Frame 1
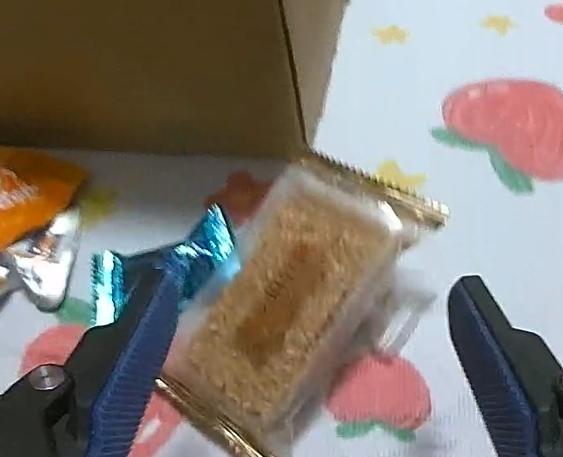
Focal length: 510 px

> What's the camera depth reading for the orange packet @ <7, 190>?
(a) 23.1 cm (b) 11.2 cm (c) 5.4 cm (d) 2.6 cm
a
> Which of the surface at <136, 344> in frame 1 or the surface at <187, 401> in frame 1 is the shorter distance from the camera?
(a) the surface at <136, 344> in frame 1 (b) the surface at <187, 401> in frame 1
a
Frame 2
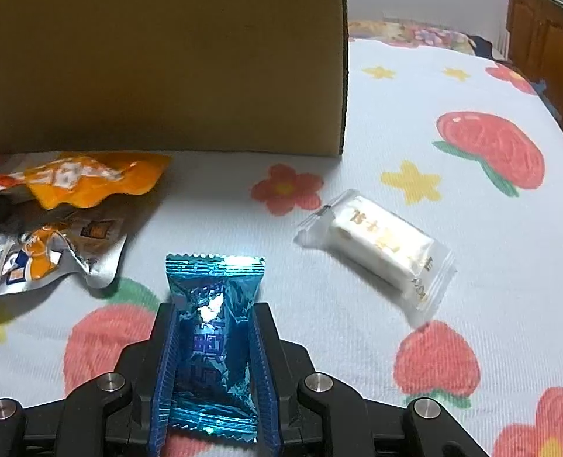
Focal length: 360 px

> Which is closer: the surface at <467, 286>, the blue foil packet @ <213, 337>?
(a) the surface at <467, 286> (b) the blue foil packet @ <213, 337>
b
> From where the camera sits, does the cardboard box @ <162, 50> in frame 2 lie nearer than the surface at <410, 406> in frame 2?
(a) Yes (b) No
b
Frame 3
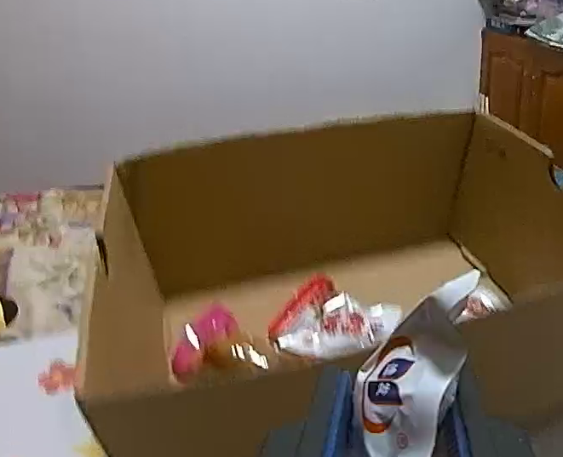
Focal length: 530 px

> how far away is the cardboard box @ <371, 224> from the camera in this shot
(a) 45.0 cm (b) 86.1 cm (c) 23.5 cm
a
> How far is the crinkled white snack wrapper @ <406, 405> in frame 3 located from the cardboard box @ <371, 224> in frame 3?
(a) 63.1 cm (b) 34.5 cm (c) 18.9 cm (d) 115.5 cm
b
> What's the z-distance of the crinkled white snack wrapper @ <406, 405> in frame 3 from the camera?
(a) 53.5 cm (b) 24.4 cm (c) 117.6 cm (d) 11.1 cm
d
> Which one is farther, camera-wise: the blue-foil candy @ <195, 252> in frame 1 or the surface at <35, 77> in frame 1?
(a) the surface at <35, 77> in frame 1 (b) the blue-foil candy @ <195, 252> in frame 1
a
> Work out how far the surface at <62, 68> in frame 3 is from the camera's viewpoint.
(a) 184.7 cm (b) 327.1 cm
a
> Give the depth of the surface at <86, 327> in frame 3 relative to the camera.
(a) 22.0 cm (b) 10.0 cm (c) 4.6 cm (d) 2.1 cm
a
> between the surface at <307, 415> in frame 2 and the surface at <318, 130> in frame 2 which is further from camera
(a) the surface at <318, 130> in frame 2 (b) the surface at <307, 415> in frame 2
a
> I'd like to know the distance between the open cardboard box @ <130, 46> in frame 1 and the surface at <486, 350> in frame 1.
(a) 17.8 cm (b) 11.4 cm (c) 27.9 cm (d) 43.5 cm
a
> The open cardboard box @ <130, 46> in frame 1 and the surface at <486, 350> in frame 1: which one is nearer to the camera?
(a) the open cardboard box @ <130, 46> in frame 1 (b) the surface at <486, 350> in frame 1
b
